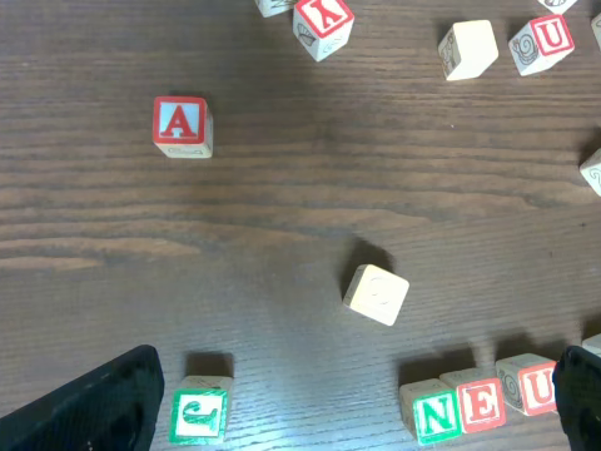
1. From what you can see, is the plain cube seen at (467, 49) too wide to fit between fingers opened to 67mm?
No
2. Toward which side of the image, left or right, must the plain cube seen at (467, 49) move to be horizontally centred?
Left
